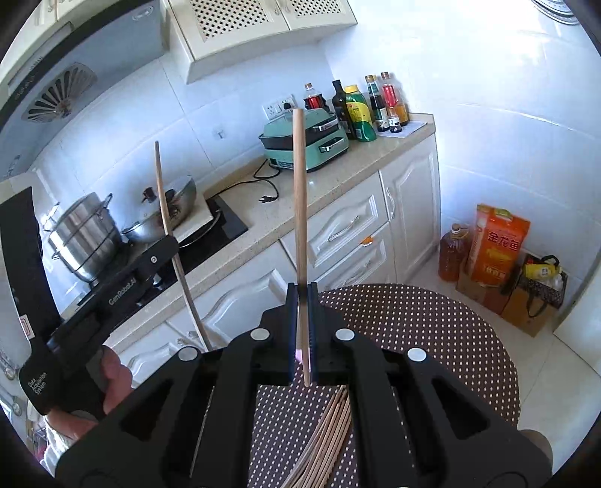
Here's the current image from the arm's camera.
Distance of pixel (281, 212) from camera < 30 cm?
No
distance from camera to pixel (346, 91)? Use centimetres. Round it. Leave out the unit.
78
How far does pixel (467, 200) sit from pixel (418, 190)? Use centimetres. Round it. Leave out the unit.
28
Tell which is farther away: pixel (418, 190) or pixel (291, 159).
pixel (418, 190)
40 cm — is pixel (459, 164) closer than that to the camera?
No
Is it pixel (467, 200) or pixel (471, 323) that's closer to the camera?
pixel (471, 323)
